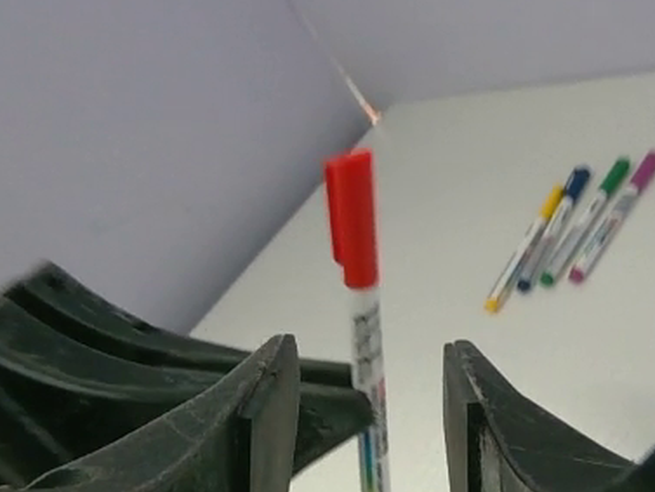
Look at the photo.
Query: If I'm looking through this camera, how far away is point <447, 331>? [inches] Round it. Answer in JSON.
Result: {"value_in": 22}
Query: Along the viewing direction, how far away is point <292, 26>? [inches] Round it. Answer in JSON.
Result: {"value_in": 36}
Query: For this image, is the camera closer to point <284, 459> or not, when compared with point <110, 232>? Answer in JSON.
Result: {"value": true}
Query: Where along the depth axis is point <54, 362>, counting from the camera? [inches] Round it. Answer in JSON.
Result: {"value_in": 8}
